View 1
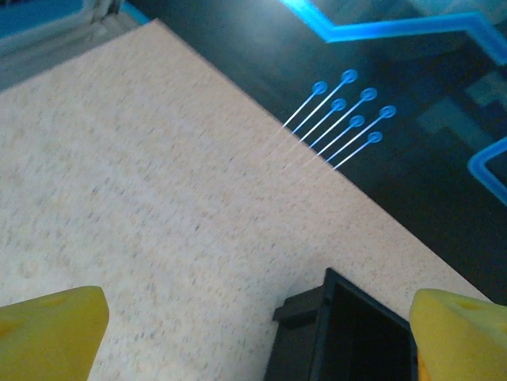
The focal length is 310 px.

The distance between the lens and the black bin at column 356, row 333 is 0.33 m.
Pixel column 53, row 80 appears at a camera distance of 0.32 m.
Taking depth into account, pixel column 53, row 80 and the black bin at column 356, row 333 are 0.42 m apart.
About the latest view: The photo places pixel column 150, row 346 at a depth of 0.25 m.
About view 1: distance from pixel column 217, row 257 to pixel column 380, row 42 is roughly 0.32 m
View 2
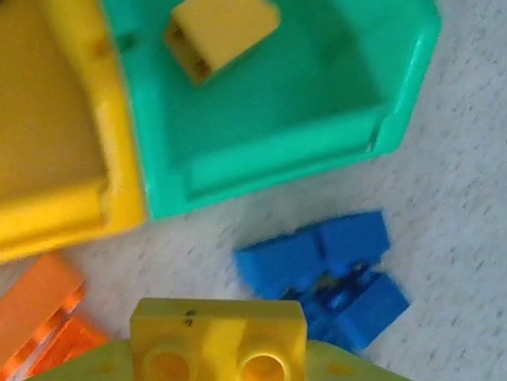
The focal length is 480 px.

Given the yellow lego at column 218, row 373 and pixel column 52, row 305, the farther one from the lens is pixel column 52, row 305.
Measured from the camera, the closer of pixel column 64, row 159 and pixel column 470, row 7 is pixel column 64, row 159.
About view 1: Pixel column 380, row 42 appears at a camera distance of 0.38 m.
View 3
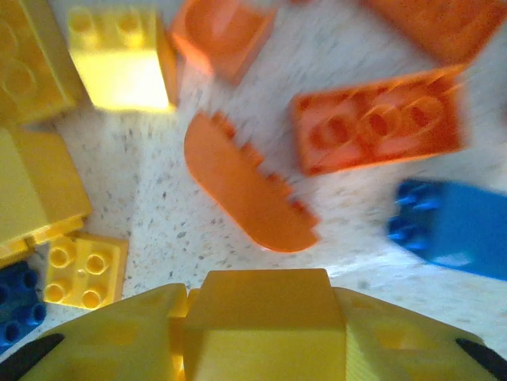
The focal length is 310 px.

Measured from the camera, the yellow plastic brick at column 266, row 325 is 0.07 m away.
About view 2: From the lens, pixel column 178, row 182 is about 0.18 m away.
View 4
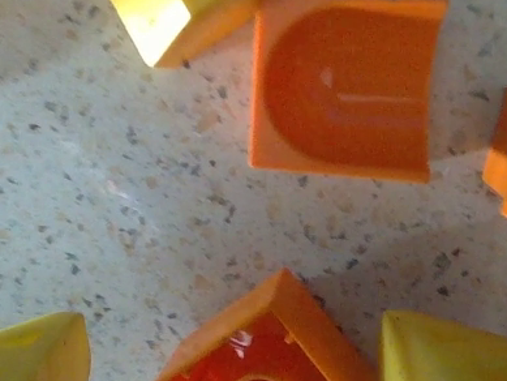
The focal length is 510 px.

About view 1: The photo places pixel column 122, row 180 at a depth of 0.31 m.
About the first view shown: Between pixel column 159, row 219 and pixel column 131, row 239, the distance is 0.03 m.
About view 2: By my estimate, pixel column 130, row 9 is 0.15 m from the camera.
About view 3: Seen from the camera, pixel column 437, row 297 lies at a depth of 0.15 m.
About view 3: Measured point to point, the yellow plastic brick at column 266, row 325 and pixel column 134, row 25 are 0.10 m apart.
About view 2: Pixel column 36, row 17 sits 0.21 m from the camera.
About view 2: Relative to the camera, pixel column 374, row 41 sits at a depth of 0.21 m.
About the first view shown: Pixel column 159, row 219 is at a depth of 0.31 m.
